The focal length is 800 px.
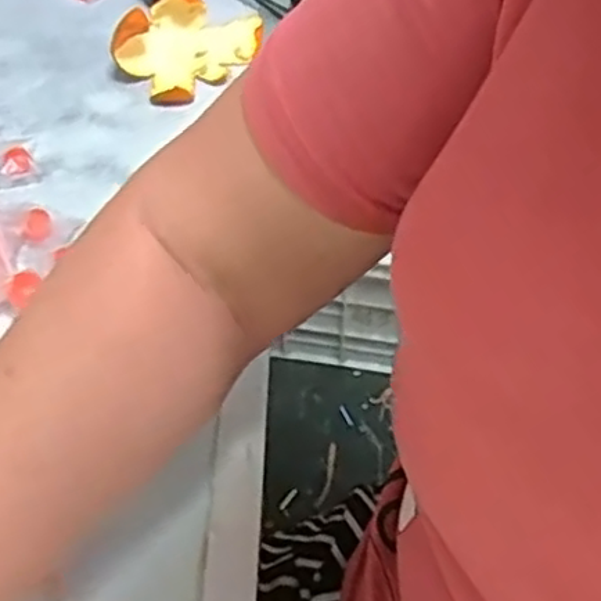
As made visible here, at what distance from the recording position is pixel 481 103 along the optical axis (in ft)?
0.668

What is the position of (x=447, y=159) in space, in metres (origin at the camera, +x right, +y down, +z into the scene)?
(0.040, -0.038, 0.214)

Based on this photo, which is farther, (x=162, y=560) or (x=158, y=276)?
(x=162, y=560)

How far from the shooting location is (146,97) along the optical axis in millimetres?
617

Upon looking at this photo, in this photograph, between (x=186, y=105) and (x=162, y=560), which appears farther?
(x=186, y=105)

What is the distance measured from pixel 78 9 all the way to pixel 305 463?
26.53 inches

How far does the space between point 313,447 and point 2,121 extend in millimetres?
693

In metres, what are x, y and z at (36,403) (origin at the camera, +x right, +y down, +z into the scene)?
(-0.094, 0.037, 0.290)

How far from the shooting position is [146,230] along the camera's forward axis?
0.301 meters

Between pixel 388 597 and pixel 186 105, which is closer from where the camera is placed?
pixel 388 597

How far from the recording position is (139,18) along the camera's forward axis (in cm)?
60.1

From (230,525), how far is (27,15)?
0.503m

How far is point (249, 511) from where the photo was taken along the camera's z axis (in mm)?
401

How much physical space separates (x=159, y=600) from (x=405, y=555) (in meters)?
0.115

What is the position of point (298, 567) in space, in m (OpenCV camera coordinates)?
(-0.001, 0.149, 0.458)

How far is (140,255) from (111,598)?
0.168m

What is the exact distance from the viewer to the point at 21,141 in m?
0.571

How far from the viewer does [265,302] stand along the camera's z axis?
32.5cm

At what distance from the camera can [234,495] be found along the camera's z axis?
0.403 meters

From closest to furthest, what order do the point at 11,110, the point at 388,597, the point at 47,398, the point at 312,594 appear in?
the point at 47,398 < the point at 388,597 < the point at 312,594 < the point at 11,110

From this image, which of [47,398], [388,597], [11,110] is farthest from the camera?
[11,110]

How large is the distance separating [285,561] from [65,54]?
43.6 cm

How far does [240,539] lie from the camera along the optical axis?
1.287 feet
